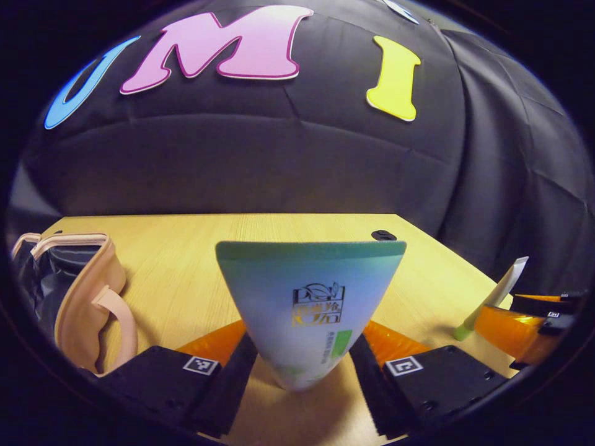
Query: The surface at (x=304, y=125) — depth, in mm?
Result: 333mm
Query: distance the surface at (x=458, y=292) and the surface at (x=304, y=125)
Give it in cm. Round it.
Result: 47cm
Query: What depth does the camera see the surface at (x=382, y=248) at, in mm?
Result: 62mm
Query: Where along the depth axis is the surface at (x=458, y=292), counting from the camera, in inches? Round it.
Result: 10in
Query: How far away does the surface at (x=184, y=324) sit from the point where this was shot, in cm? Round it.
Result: 17cm
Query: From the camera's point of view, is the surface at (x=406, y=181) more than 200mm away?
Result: yes
